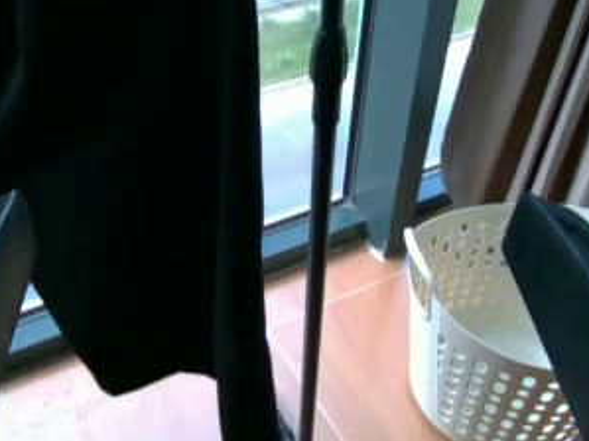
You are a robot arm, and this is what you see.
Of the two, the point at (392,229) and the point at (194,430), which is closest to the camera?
the point at (194,430)
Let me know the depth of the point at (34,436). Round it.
1.3 meters
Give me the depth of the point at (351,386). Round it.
1.4 meters
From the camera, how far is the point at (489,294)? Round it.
1.4 meters
